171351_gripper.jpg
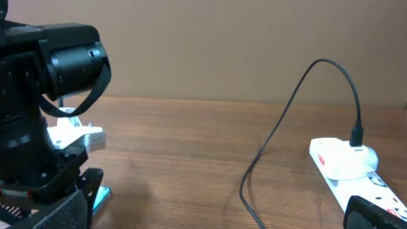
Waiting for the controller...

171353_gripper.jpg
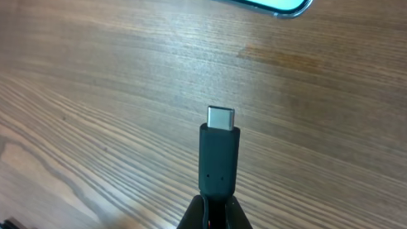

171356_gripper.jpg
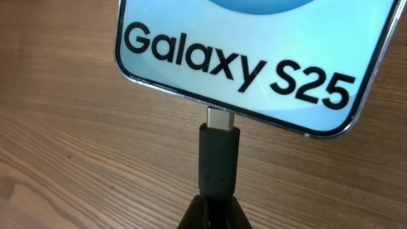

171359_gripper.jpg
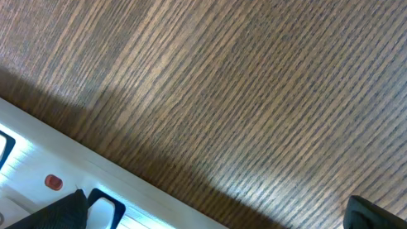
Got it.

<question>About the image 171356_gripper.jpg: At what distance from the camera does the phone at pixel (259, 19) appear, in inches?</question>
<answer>The camera is separated from the phone at pixel (259, 19) by 2.6 inches.</answer>
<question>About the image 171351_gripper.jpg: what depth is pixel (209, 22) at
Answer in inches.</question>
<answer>The image puts pixel (209, 22) at a depth of 22.8 inches.</answer>
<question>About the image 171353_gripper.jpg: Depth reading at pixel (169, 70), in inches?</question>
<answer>The camera is separated from pixel (169, 70) by 13.9 inches.</answer>
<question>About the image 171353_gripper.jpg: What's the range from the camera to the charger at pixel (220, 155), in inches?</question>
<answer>The image puts the charger at pixel (220, 155) at a depth of 3.5 inches.</answer>
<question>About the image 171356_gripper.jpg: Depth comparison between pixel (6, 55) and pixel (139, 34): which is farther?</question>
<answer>Checking pixel (6, 55) against pixel (139, 34), the farther from the camera turns out to be pixel (6, 55).</answer>
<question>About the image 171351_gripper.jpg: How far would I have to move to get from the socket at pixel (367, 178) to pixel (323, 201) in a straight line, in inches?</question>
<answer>Measured point to point, the socket at pixel (367, 178) and pixel (323, 201) are 2.6 inches apart.</answer>
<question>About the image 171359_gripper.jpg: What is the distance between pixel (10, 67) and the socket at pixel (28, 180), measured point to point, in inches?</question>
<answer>Measured in 3D, the distance from pixel (10, 67) to the socket at pixel (28, 180) is 2.4 inches.</answer>
